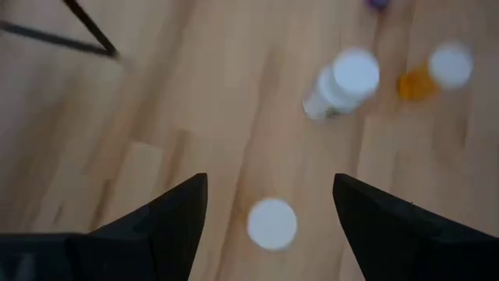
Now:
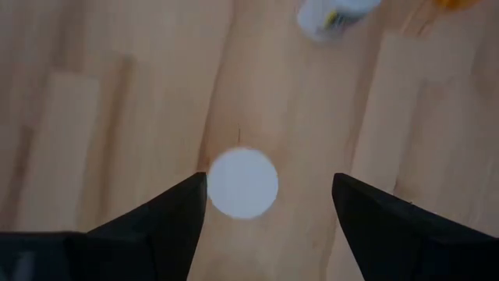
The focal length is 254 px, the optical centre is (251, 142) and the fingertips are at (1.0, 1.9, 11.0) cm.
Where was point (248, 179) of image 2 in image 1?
[278, 220]
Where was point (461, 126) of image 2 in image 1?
[431, 186]
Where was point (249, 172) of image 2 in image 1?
[279, 215]
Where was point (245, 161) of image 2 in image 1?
[274, 208]
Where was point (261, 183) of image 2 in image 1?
[287, 222]
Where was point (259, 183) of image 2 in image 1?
[285, 222]
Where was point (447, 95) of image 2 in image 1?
[417, 163]
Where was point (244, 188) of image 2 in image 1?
[275, 226]
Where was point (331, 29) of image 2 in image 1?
[329, 113]
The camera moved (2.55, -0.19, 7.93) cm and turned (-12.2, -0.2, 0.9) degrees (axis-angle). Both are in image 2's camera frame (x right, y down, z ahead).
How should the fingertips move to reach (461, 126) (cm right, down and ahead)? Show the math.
In image 1: (431, 186)
Lens distortion: small
Without the rotation = (431, 186) rotated by (12.2, 0.2, -0.9) degrees = (430, 129)
Parallax in x = 430 − 461 = -31 px
Pixels from centre = 430 − 251 = 179 px
Depth = (focal length × move right − pixels from centre × move ahead) ÷ parallax = (254 × 2.55 − 179 × 7.93) ÷ (-31) = (647.7 − 1419.47) ÷ (-31) = -771.77 ÷ (-31) = 24.9 cm
Right of the camera ≈ 21.0 cm
Down from the camera ≈ -1.6 cm
Offset = (right, down, depth) − fingertips = (21.0, -1.6, 24.9) − (1.0, 1.9, 11.0) = (20.0, -3.5, 13.9) cm
Between the fingers? no
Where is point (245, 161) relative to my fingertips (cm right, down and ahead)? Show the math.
In image 1: (274, 208)
Lens distortion: small
Without the rotation = (274, 208) rotated by (12.2, 0.2, -0.9) degrees = (275, 152)
Parallax in x = 275 − 245 = 30 px
Pixels from centre = 275 − 251 = 24 px
Depth = (focal length × move right − pixels from centre × move ahead) ÷ parallax = (254 × 2.55 − 24 × 7.93) ÷ 30 = (647.7 − 190.32) ÷ 30 = 457.38 ÷ 30 = 15.2 cm
Right of the camera = (x − centre x) × depth ÷ focal length = (245 − 251) × 15.2 ÷ 254 = -0.4 cm
Down from the camera = (y − centre y) × depth ÷ focal length = (161 − 142) × 15.2 ÷ 254 = 1.1 cm
Offset = (right, down, depth) − fingertips = (-0.4, 1.1, 15.2) − (1.0, 1.9, 11.0) = (-1.4, -0.8, 4.2) cm
Between the fingers? no
